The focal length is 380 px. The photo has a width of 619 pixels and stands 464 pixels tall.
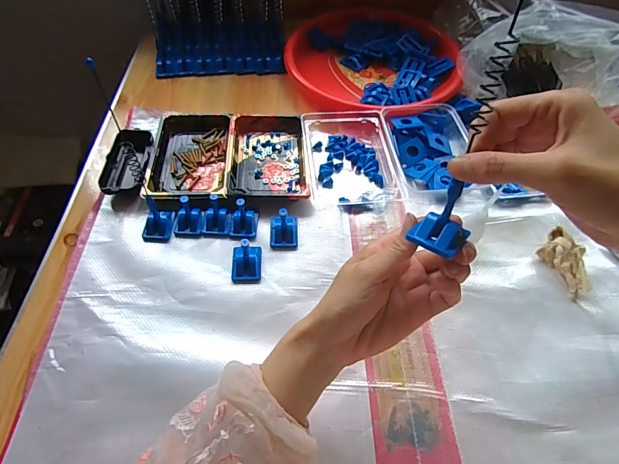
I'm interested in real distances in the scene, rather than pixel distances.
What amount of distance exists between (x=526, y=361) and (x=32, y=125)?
3.890 ft

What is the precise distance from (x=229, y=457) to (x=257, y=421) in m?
0.03

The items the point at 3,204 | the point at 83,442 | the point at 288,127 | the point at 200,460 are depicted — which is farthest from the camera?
the point at 3,204

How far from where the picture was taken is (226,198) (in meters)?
0.49

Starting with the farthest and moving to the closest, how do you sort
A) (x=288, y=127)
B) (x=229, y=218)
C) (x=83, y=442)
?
1. (x=288, y=127)
2. (x=229, y=218)
3. (x=83, y=442)

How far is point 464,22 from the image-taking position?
679 mm

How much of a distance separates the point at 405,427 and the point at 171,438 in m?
0.21

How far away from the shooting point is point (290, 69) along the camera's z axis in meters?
0.63

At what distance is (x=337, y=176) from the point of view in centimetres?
55.0

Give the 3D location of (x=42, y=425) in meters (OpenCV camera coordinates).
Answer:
(-0.243, 0.175, 0.347)

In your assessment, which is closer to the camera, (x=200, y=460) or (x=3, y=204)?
(x=200, y=460)

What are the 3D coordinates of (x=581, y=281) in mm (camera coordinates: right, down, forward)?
(302, 54, 445)

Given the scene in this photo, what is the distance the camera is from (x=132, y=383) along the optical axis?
0.37m

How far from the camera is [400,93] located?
0.63m

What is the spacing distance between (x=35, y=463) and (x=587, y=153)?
0.47 m

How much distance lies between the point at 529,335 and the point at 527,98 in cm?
28.0

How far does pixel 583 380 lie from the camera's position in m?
0.40

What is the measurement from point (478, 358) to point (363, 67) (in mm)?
516

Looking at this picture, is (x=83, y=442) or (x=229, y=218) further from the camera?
(x=229, y=218)

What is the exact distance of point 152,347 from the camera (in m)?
0.39

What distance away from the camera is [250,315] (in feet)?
1.38

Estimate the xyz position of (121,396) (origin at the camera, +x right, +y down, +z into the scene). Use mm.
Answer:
(-178, 155, 363)
